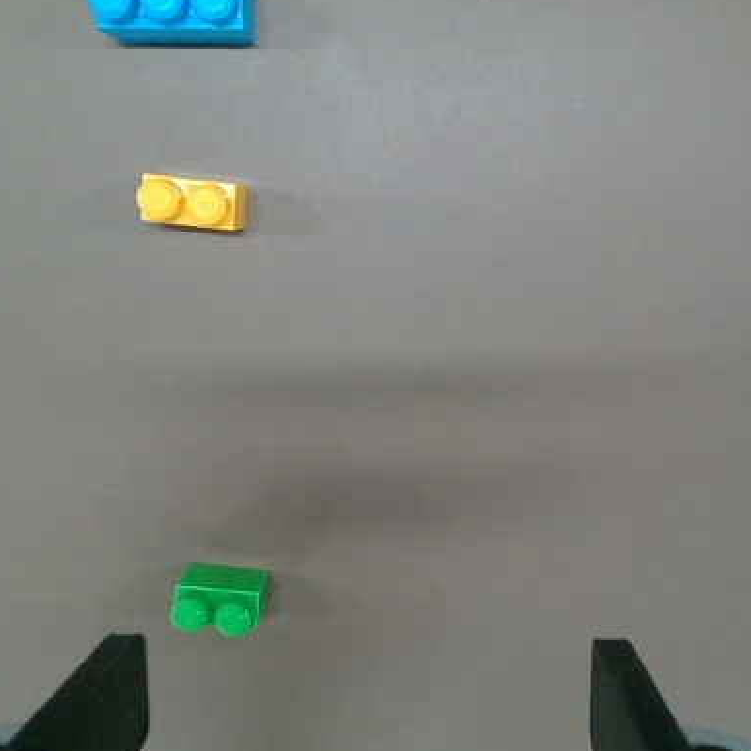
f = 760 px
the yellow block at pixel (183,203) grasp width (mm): 32
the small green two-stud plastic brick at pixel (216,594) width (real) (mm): 66
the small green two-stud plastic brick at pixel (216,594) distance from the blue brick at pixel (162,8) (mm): 400
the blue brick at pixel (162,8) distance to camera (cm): 46
